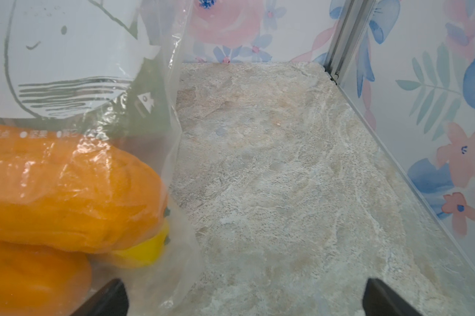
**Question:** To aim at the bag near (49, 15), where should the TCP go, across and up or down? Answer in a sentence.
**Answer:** Aiming the tool tip at the bag without moving forward requires 4.5 inches to the left and 3.5 inches up.

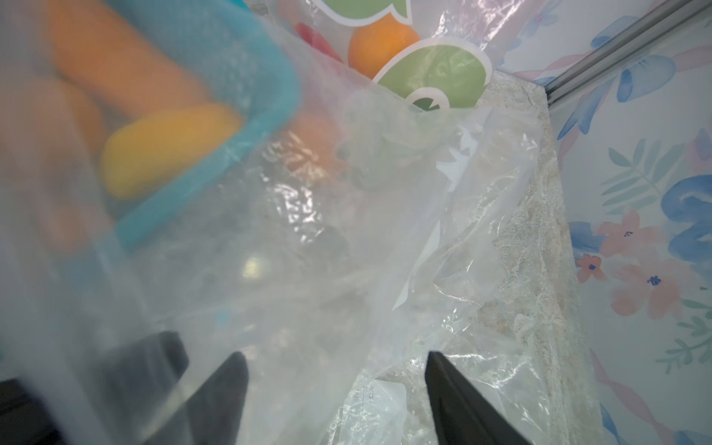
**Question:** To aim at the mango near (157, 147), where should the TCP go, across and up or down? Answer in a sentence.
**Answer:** Aiming the tool tip at the mango near (157, 147) without moving forward requires 6.0 inches to the left and 1.9 inches up.

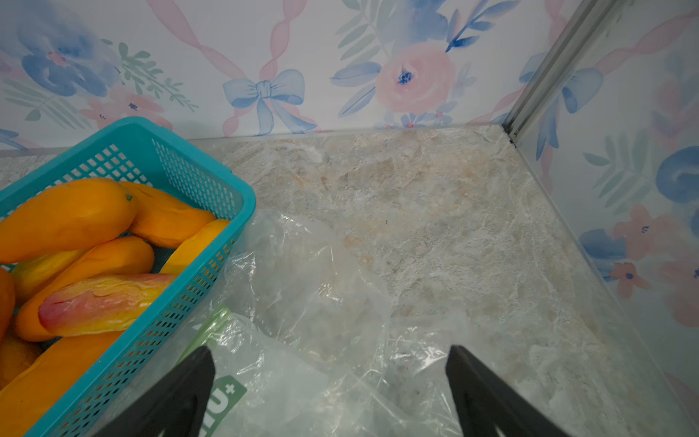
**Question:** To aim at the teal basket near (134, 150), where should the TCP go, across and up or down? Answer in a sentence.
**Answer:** Aiming the tool tip at the teal basket without moving forward requires 11.8 inches to the left and 0.4 inches up.

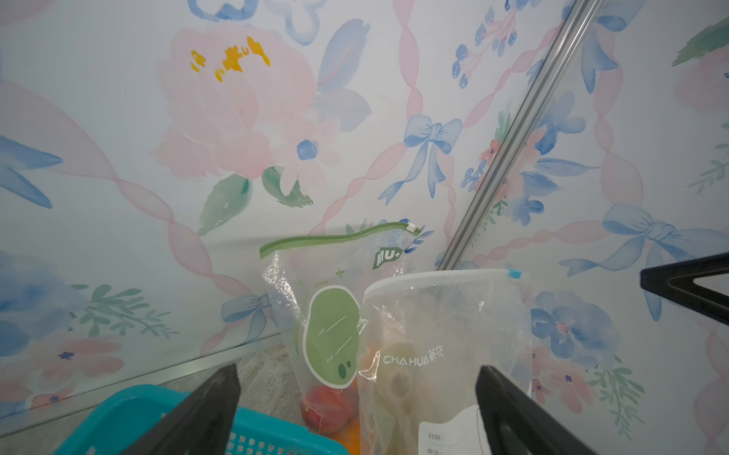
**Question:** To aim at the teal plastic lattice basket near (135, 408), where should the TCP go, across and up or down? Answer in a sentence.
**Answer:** Aiming the tool tip at the teal plastic lattice basket without moving forward requires 9.0 inches to the left and 7.1 inches down.

